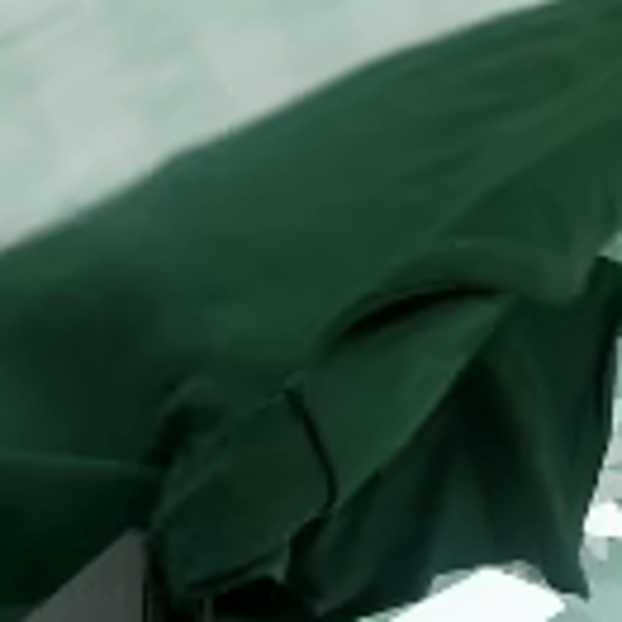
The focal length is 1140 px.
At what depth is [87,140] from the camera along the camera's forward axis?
45.6 cm

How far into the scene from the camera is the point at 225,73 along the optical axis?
1.618ft

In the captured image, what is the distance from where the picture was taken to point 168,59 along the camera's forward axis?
479 mm

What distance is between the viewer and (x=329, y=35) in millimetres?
524

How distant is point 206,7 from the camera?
49.1 cm

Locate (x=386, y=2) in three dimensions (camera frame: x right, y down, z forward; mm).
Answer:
(34, -142, 543)

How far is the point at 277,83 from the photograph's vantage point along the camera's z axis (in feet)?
1.665

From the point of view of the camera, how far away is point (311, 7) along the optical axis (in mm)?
520

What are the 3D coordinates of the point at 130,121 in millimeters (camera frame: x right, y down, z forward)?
(-74, -78, 467)

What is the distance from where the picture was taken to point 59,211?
0.447 m

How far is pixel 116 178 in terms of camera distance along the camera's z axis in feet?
1.515
